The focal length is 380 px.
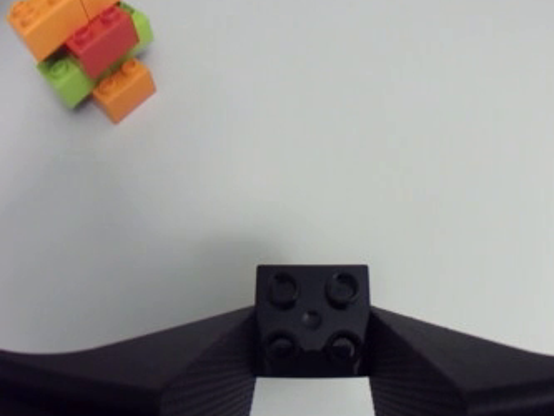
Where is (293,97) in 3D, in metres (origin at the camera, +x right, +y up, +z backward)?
(0.009, 0.062, -0.206)

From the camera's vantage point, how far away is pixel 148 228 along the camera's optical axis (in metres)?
0.17

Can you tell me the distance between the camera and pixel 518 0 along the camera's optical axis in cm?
26.9

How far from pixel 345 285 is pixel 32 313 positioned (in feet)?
0.51

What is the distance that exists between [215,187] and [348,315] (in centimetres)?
10.3

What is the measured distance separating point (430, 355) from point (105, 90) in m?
0.19

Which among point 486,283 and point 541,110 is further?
point 541,110

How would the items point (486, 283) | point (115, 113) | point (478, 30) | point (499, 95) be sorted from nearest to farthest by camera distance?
point (486, 283) < point (115, 113) < point (499, 95) < point (478, 30)

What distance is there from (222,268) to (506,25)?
0.29 m

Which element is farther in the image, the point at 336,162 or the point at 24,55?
the point at 24,55

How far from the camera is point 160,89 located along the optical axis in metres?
0.21

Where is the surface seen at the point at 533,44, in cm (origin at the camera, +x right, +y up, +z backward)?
(21.0, 14.0, -24.2)

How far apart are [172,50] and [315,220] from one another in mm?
143

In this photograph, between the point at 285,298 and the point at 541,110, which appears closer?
the point at 285,298

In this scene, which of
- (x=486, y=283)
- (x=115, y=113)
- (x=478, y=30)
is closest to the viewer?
(x=486, y=283)

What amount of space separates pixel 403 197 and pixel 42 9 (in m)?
0.20

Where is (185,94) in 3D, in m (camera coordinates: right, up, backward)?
(-0.053, 0.065, -0.206)

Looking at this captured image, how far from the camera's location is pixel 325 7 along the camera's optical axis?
0.24 meters

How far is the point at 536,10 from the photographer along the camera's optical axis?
0.27 meters

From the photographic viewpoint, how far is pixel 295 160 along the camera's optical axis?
18.9 cm

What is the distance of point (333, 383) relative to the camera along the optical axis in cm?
14.8

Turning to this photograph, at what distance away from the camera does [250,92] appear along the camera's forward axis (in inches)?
8.13

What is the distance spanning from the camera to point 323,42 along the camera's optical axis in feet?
0.74
